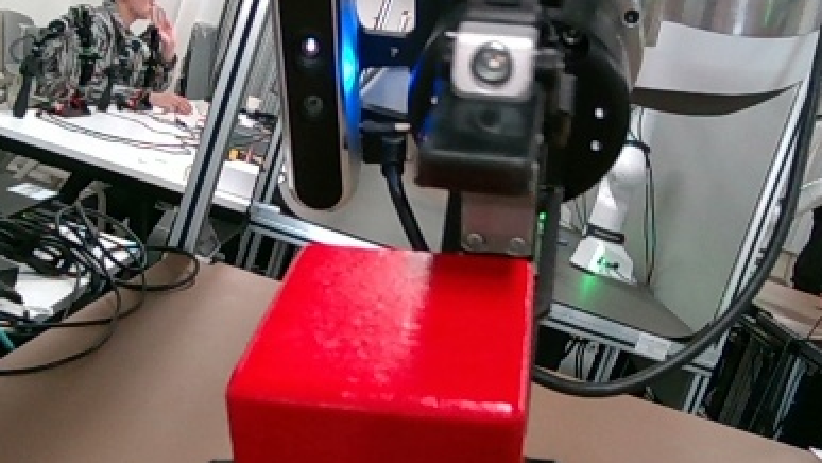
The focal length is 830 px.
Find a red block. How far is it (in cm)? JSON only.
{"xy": [379, 383], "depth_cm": 13.7}
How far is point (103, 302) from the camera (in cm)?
102.2
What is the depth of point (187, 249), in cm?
136.2
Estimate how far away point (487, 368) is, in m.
0.14
